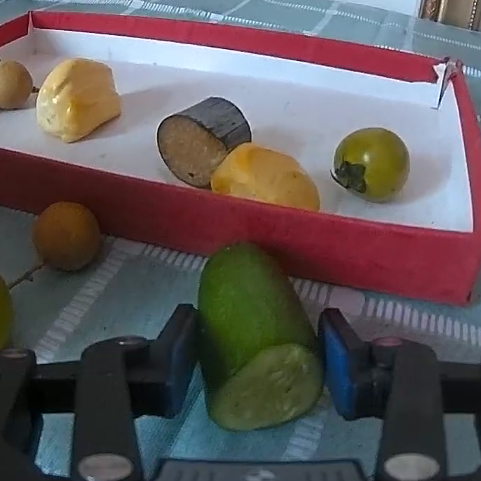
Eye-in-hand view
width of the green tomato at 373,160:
34 mm
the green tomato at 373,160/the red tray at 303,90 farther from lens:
the red tray
